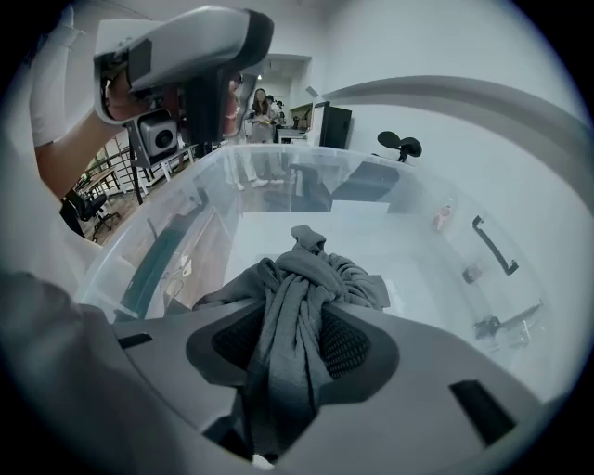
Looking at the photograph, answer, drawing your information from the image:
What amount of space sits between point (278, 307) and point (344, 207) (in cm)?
30.5

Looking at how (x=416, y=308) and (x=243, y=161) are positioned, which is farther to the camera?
(x=416, y=308)

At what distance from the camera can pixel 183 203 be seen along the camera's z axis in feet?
0.42

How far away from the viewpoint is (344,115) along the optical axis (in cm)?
117.7

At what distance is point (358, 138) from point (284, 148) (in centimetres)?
147.0

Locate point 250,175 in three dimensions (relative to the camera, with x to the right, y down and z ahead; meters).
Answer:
(-0.087, -0.117, 0.264)

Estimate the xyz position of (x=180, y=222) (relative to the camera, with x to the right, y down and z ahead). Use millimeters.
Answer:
(-120, -12, 125)

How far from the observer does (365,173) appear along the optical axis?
10.73 inches

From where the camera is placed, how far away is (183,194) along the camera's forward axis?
12.6 cm

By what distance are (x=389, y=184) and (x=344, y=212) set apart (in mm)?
132

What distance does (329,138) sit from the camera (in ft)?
4.39

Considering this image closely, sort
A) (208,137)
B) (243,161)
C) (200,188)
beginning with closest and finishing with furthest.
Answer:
(208,137)
(200,188)
(243,161)

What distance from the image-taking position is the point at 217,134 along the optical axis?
91mm

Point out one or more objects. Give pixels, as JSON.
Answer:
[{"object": "clear basket", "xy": [186, 218]}, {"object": "grey garment", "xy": [311, 275]}]

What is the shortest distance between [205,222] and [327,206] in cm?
25.8

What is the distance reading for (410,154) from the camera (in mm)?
573

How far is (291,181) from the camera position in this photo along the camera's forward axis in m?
0.28
